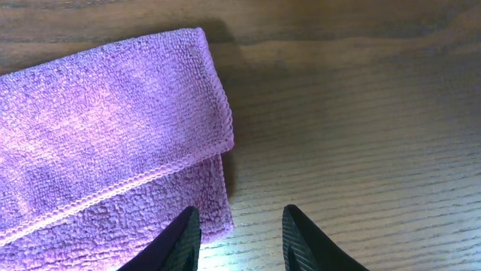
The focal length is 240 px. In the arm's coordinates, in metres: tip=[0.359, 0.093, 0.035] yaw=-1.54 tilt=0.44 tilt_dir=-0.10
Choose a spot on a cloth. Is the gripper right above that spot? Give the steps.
Cloth: at (116, 120)
Spot straight below the gripper: (233, 195)
Offset right in the picture ~ -0.059 m
Offset up in the picture ~ 0.042 m
Picture right, in the arm's axes = (cos(yaw), sin(yaw)) = (cos(-1.54), sin(-1.54)) = (0.031, -1.000)
Picture up, in the arm's axes = (-sin(yaw), cos(yaw)) = (1.000, 0.031)
Move = offset right * picture right + offset up * picture up = -0.059 * (0.031, -1.000) + 0.042 * (1.000, 0.031) = (0.040, 0.060) m
Goal = tip + move = (0.359, 0.093) + (0.040, 0.060) = (0.399, 0.153) m
Length of the move = sqrt(0.040**2 + 0.060**2) = 0.072 m
Lined up (within 0.02 m)? 0.072 >= 0.02, so no
